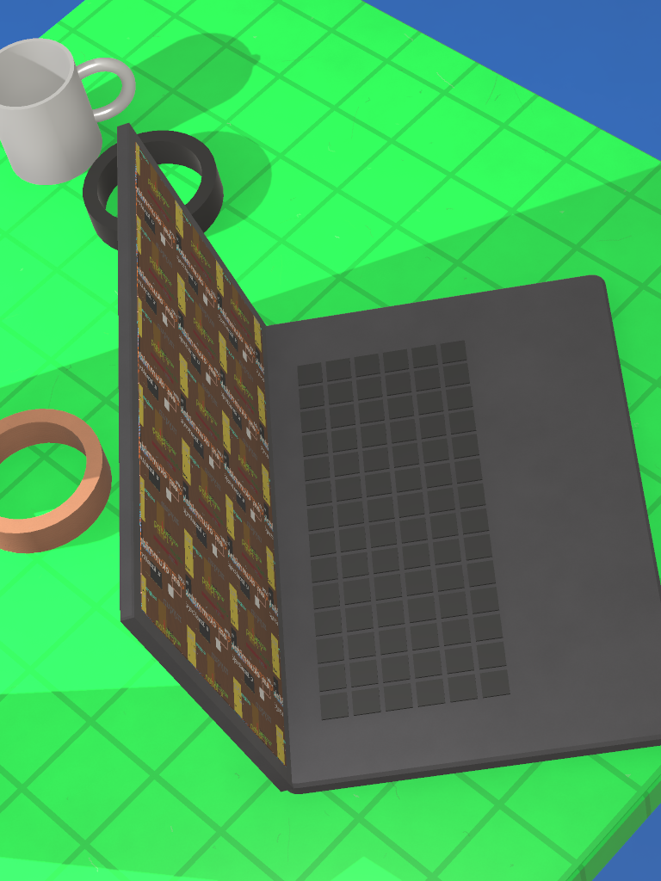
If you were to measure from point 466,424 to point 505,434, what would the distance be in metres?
0.027

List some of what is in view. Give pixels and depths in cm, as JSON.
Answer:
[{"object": "mug", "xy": [57, 121], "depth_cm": 150.2}]

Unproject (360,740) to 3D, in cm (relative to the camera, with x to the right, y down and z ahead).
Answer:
(1.7, 17.4, 123.0)

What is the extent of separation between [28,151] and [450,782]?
57.8 cm

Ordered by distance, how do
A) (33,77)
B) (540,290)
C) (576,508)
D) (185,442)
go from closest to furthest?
(185,442) → (576,508) → (540,290) → (33,77)

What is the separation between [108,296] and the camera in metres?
1.476

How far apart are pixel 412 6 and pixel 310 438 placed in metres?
1.314

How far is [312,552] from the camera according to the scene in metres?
1.309

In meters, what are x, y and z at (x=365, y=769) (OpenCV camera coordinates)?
(0.020, 0.189, 1.219)

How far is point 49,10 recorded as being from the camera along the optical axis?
2.666m

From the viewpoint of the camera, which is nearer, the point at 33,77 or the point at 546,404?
the point at 546,404

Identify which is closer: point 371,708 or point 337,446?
point 371,708

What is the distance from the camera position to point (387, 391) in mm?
1371

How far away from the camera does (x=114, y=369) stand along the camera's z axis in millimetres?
1437

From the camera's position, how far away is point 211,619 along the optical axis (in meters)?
1.164

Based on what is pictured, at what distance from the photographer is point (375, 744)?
4.025 ft

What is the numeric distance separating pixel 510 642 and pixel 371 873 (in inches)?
6.31

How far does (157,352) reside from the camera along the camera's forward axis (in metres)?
1.198
